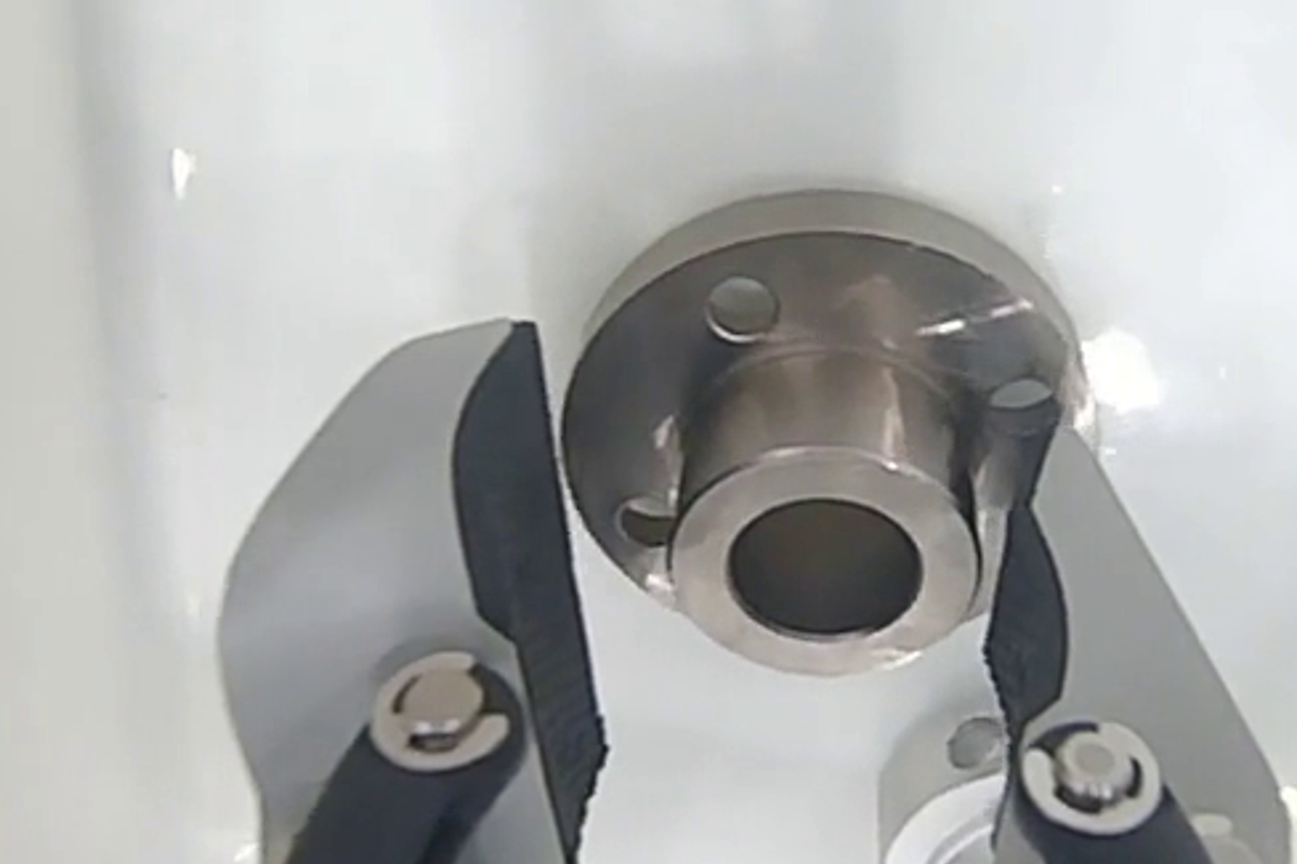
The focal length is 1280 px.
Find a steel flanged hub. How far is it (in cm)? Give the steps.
Position in the image: (825, 455)
Edges: (709, 637), (906, 201)
Span in pixels = sqrt((906 - 709)**2 + (637 - 201)**2) = 478 px
Actual span ~ 4.6 cm
Depth = focal length * actual span / span in pixels = 1280 * 4.6 / 478 = 12.3 cm
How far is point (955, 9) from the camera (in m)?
0.111
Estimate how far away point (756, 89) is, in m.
0.116
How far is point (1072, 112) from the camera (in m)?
0.117
